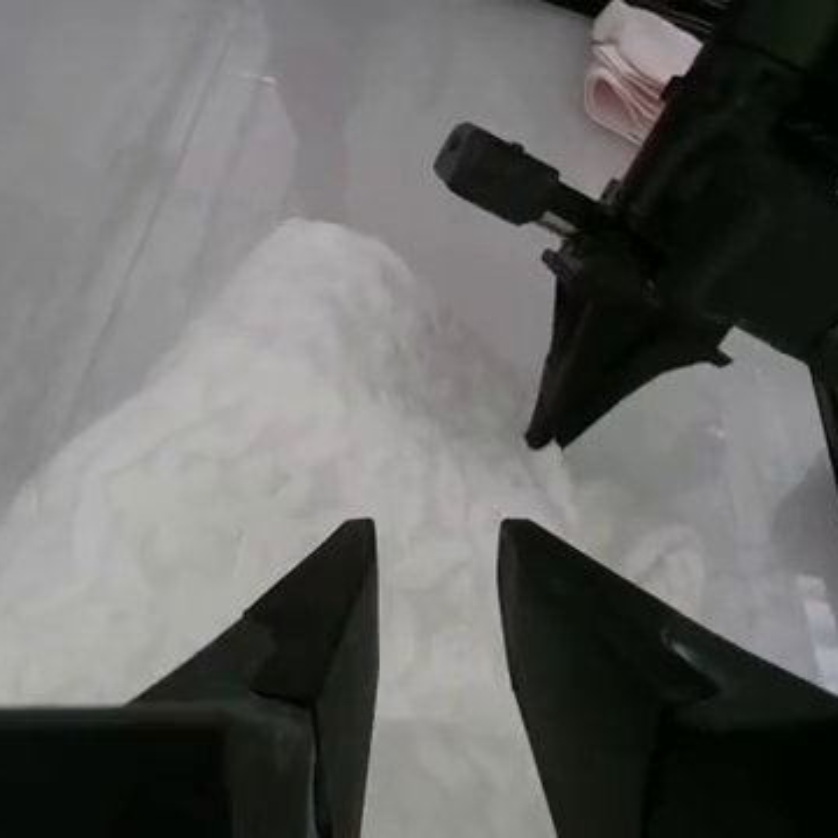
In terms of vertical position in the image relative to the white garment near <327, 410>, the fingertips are further down.
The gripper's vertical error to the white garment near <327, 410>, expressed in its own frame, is 5.1cm down.
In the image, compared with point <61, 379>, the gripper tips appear lower.
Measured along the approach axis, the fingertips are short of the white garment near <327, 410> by 21.6cm.
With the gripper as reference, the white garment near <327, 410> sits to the left.
